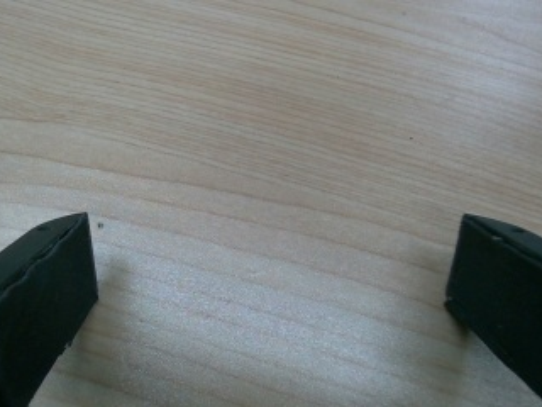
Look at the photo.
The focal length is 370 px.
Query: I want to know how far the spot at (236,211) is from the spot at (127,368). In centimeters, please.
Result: 4.9 centimeters.
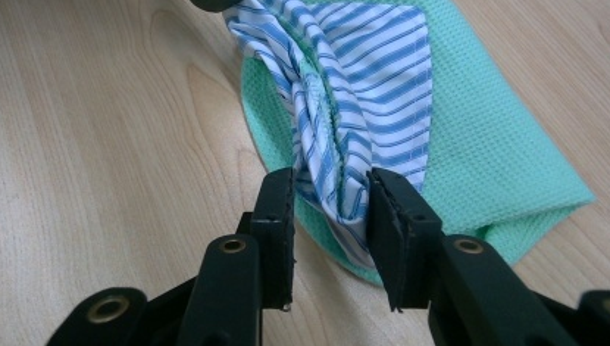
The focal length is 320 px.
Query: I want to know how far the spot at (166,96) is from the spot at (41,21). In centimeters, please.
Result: 8.6 centimeters.
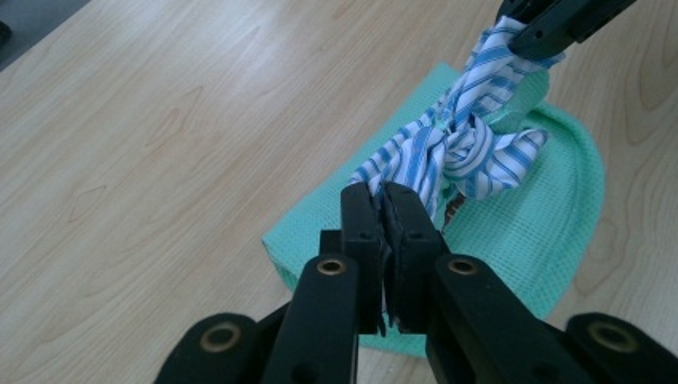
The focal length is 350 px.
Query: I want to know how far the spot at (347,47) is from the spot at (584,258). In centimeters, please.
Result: 20.6 centimeters.
